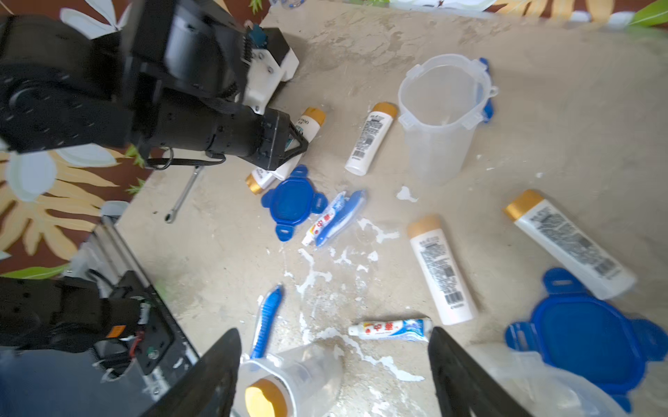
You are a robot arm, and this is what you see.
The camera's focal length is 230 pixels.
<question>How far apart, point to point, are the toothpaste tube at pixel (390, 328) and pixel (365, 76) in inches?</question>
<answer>15.9 inches.</answer>
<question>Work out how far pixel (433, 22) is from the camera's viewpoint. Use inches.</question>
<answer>17.1 inches.</answer>
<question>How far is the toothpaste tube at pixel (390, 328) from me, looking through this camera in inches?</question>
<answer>11.2 inches.</answer>
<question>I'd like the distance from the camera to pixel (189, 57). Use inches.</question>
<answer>7.0 inches.</answer>
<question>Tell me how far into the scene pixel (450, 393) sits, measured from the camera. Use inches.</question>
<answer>3.2 inches.</answer>
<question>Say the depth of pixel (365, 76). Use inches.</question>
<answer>17.6 inches.</answer>
